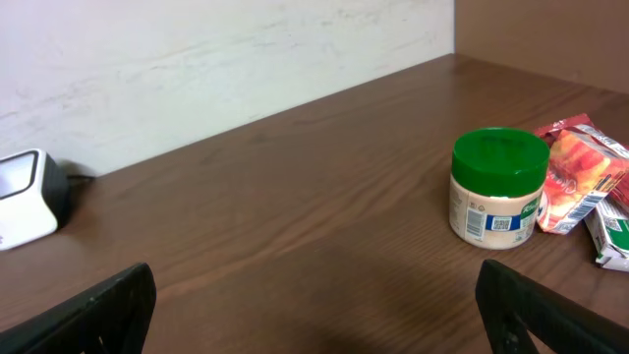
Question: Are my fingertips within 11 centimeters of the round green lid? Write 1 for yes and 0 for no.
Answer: 0

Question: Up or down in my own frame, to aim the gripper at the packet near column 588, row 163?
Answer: down

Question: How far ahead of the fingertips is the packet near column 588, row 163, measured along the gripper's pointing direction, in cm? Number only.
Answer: 15.3

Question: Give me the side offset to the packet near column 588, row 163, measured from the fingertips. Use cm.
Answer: right by 21.0

